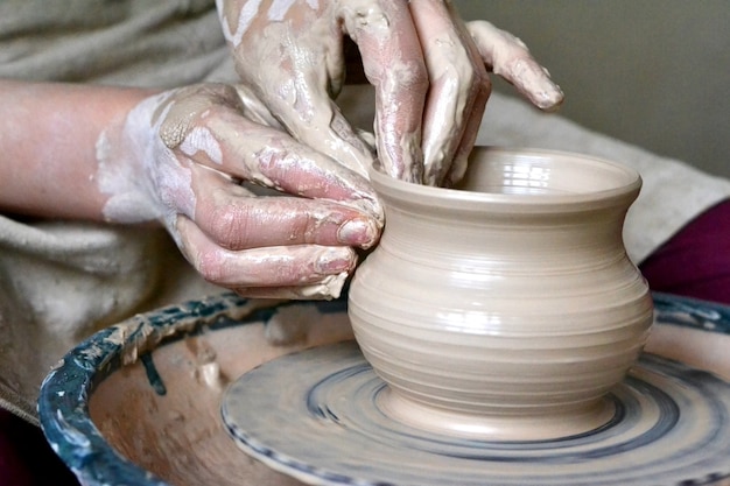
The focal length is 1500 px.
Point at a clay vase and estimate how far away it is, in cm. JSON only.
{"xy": [503, 297], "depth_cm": 81.6}
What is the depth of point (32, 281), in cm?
108.9
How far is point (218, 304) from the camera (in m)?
1.041
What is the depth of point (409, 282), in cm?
84.2
